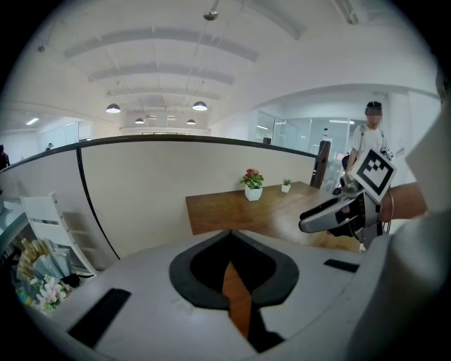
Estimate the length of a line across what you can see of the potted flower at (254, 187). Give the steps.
True span ≈ 14.6 cm
Edge pixels: (247, 170), (259, 198)
Span in pixels = √((259 − 247)² + (198 − 170)²) = 30 px
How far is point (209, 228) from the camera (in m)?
0.312
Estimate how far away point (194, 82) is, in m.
2.970
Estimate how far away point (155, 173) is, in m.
0.396
